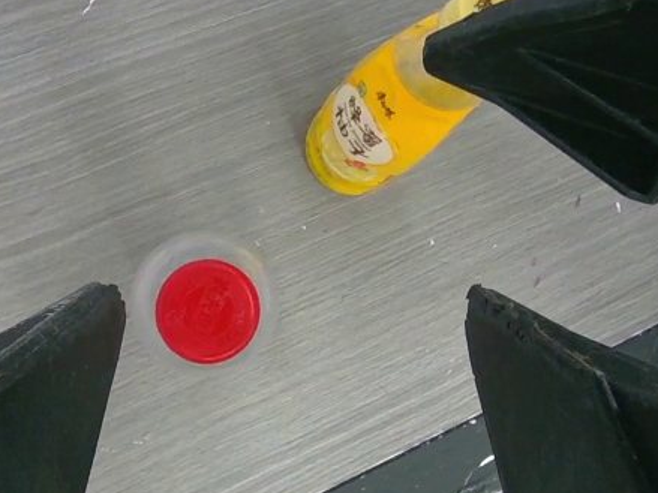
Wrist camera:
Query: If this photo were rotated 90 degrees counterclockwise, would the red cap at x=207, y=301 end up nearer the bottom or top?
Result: bottom
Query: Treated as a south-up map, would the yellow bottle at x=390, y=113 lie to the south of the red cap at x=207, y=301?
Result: yes
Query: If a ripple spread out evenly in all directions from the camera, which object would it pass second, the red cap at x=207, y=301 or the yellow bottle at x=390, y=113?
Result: the yellow bottle
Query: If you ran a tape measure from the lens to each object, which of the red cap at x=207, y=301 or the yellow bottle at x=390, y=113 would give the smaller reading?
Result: the red cap
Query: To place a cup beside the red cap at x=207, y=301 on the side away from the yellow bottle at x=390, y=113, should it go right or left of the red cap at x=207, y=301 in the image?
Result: left
